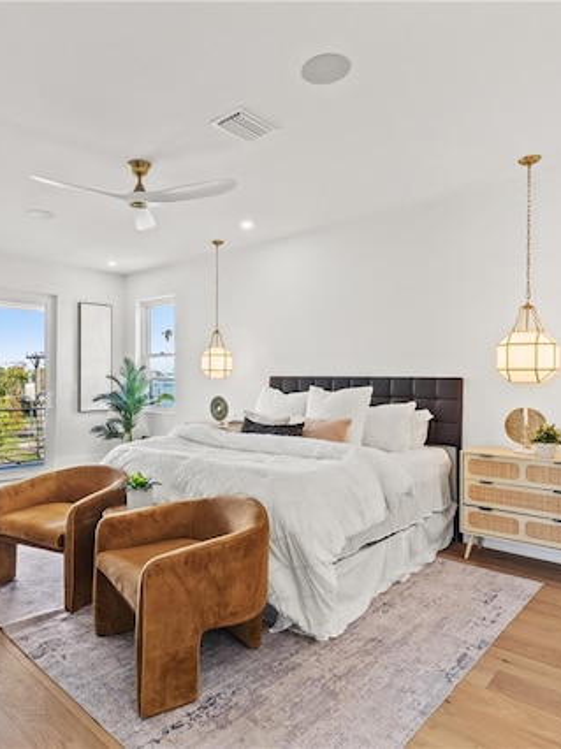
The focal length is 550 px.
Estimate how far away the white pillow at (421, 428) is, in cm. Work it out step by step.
Edge pixels: (425, 408), (414, 447)
Physical span ≈ 31.3 cm
Span in the image = √((425 - 414)² + (447 - 408)²) = 41 px
Distance = focal length · physical span / span in the image = 550 · 31.3 / 41 = 419.9 cm
